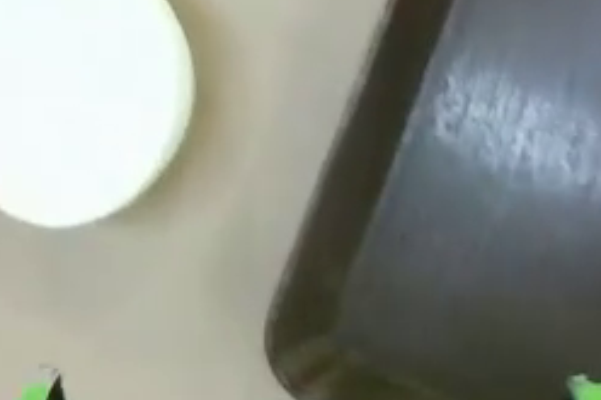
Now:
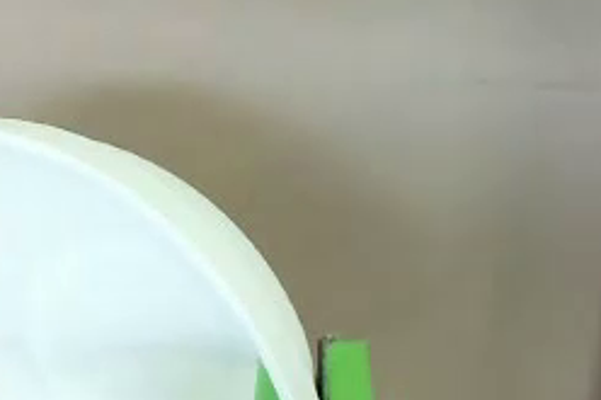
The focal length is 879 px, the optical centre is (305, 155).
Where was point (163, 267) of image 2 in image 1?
[66, 69]
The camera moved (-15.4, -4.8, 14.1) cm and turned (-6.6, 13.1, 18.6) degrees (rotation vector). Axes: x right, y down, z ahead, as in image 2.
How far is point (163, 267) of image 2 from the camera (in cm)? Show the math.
Match in image 1: (66, 69)
Lens distortion: too large to triangulate
Estimated depth ≈ 16.6 cm
